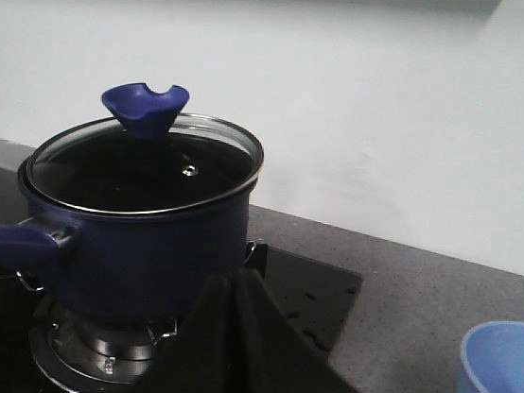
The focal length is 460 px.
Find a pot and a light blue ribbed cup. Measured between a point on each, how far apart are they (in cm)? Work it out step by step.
Pot: pixel (123, 244), depth ~ 27.6 cm
Light blue ribbed cup: pixel (497, 378), depth ~ 26.2 cm
Offset in the image plane ~ 22.6 cm
Depth offset = 27.6 - 26.2 = 1.4 cm
Distance = sqrt(offset in the image plane**2 + depth offset**2) = sqrt(22.6**2 + 1.4**2) = 22.6 cm
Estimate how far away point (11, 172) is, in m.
0.689
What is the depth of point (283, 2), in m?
0.530
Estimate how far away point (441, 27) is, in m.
0.475
